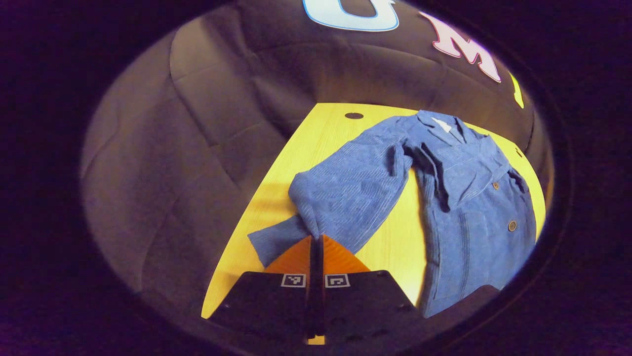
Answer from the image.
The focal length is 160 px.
1. Pixel x=327, y=224 is how far from the camera? Measure in cm. A rough figure will do.
17 cm or so.
2. From the camera's point of view, is pixel x=413, y=240 or pixel x=430, y=181 farther away?
Pixel x=430, y=181 lies farther out.
3. Tell me by how much pixel x=208, y=256 is farther from the camera than pixel x=247, y=274. Measure in cm. A rough figure will do.
51 cm, approximately.
4. Determine the distance from pixel x=430, y=181 to pixel x=247, y=274. Measure in cm. A rough figure will do.
It comes to 26 cm.
5. What distance separates pixel x=413, y=240 from pixel x=423, y=187? Measure in cm. A rough figure will do.
10 cm or so.
6. What's the z-distance of pixel x=423, y=187 from the camera? Measure in cm. A rough figure will do.
Around 20 cm.
7. Judging from the image, how far is pixel x=327, y=224 from pixel x=394, y=101? Measure in cm. A rough figure will do.
Just about 54 cm.
